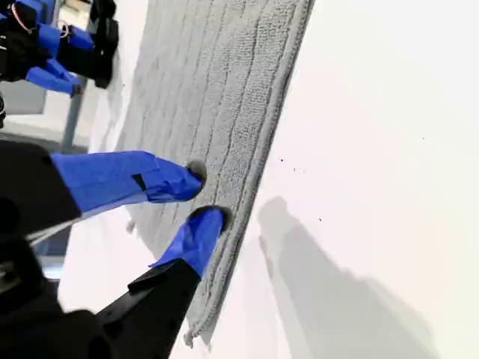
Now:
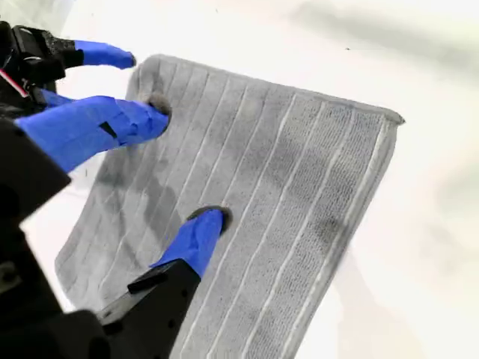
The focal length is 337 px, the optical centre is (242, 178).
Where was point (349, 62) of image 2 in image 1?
out of view
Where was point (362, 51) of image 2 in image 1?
out of view
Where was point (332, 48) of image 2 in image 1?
out of view
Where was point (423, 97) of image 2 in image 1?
out of view
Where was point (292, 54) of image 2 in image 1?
out of view
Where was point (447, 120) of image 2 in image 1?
out of view
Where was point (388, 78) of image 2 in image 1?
out of view
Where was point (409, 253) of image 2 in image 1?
out of view
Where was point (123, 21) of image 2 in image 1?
out of view
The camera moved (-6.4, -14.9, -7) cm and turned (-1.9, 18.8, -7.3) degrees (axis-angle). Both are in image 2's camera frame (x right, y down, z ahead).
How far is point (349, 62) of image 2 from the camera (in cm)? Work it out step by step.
Match in image 1: out of view, so can't triangulate
Depth by eye ≈ 23.0 cm
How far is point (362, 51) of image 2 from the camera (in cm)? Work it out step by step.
Match in image 1: out of view, so can't triangulate
Depth by eye ≈ 22.6 cm
